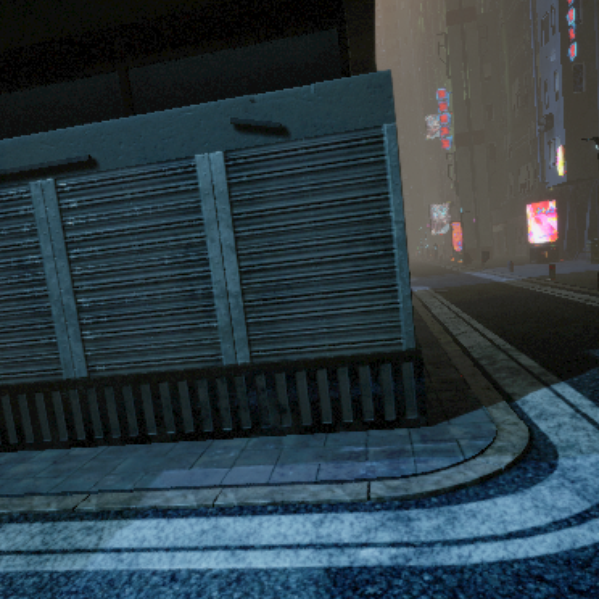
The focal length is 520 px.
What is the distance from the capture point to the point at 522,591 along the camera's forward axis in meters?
2.69

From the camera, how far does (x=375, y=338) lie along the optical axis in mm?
5204

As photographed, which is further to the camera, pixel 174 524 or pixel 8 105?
pixel 8 105

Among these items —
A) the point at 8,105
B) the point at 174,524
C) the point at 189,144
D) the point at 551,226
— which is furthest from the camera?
the point at 551,226

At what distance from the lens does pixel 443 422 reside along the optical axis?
529 cm

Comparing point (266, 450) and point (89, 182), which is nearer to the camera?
point (266, 450)

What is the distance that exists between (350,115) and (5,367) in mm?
4710

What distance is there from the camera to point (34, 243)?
5.64m

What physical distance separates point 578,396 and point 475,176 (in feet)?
127

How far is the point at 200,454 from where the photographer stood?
514 centimetres

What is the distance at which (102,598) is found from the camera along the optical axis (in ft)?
9.91

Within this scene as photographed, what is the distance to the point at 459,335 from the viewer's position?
10.5 m

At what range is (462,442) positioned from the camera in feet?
15.5

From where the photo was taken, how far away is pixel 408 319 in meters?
5.14

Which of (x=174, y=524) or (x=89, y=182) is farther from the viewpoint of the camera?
(x=89, y=182)

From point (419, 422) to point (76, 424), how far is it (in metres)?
3.82

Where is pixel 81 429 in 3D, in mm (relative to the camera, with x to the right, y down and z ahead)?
(-2500, 1495, 5777)

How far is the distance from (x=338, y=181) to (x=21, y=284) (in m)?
3.67

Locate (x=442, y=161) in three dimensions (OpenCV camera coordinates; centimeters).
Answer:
(1948, -1866, 7216)

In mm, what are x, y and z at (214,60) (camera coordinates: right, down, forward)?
(-1060, -2964, 6585)

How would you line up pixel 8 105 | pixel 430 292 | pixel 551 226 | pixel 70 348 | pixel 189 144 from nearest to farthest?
pixel 189 144, pixel 70 348, pixel 8 105, pixel 430 292, pixel 551 226

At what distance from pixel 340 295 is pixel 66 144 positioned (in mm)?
3326

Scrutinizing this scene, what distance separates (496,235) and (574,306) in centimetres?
3661
